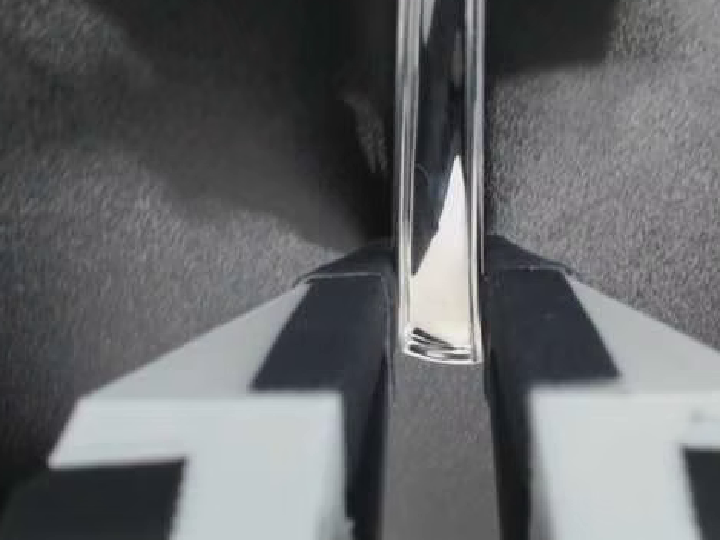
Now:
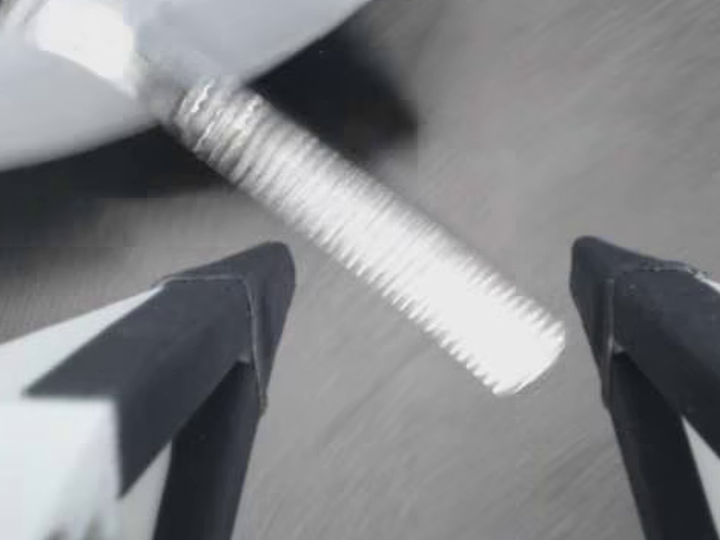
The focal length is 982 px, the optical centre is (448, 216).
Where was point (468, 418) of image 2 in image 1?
[707, 249]
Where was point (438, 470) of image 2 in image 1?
[654, 301]
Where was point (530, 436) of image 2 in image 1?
out of view
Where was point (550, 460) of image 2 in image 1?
out of view
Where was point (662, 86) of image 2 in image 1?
out of view
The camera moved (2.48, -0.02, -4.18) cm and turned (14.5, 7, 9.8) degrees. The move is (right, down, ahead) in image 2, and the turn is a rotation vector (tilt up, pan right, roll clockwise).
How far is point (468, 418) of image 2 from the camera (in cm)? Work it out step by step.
Match in image 1: (707, 249)
Lens distortion: small
With the camera's turn undone = (707, 249) rotated by (-14.5, -7, -9.8) degrees = (612, 465)
Shift in x = 612 - 468 = 144 px
Pixels from centre = 612 - 448 = 164 px
Depth = (focal length * move right - pixels from centre * move ahead) / shift = (982 * 2.48 - 164 * (-4.18)) / 144 = (2435.36 - (-685.52)) / 144 = 3120.88 / 144 = 21.7 cm
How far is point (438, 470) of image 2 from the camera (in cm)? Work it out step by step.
Match in image 1: (654, 301)
Lens distortion: small
With the camera's turn undone = (654, 301) rotated by (-14.5, -7, -9.8) degrees = (572, 529)
Shift in x = 572 - 438 = 134 px
Pixels from centre = 572 - 448 = 124 px
Depth = (focal length * move right - pixels from centre * move ahead) / shift = (982 * 2.48 - 124 * (-4.18)) / 134 = (2435.36 - (-518.32)) / 134 = 2953.68 / 134 = 22.0 cm
